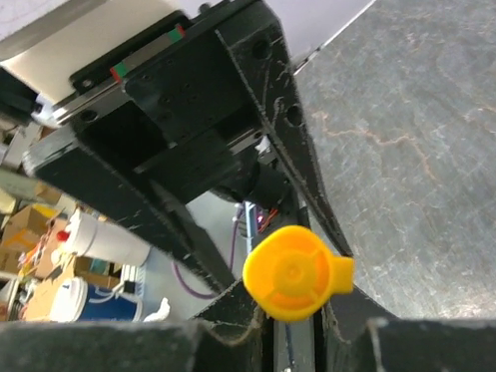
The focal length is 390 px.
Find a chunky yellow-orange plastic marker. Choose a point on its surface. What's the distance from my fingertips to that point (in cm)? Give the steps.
Where the fingertips would meet: at (293, 249), depth ≈ 14.9 cm
Chunky yellow-orange plastic marker: at (293, 273), depth ≈ 8.5 cm
Ahead = object depth - fingertip depth = 8.5 - 14.9 = -6.4 cm
Right of the fingertips ≈ 0.1 cm
Down from the fingertips ≈ -0.3 cm
Total distance = √(ahead² + right² + down²) = √((-6.4)² + 0.1² + (-0.3)²) = 6.4 cm
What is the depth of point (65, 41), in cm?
12.8
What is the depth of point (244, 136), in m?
0.213
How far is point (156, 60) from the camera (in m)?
0.139
